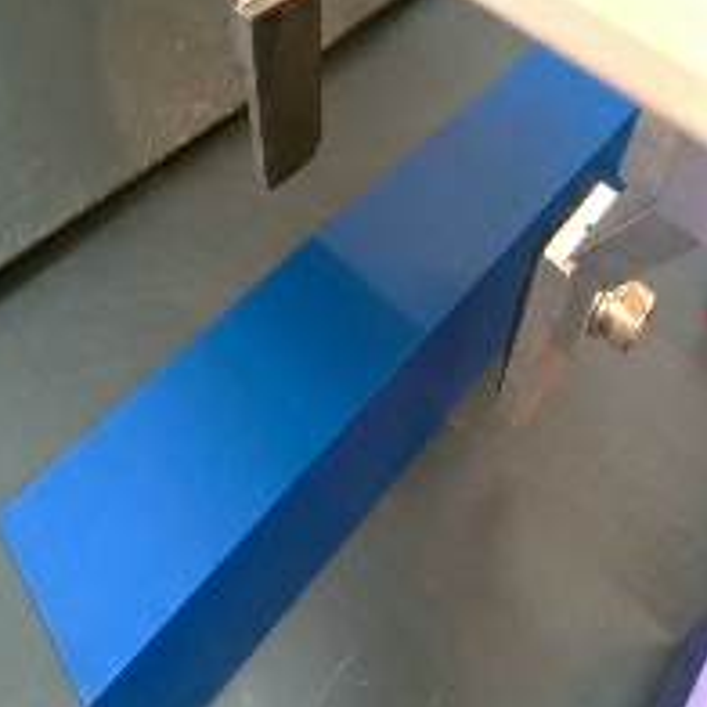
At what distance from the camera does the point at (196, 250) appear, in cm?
I'd estimate 19.5 centimeters.
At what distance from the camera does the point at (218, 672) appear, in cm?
I'd estimate 12.0 centimeters.
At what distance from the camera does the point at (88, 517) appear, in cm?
I'd estimate 10.6 centimeters.
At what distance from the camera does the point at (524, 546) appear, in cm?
I'd estimate 14.0 centimeters.
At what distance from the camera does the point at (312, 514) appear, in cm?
I'd estimate 12.1 centimeters.
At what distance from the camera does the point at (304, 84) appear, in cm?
I'd estimate 17.5 centimeters.
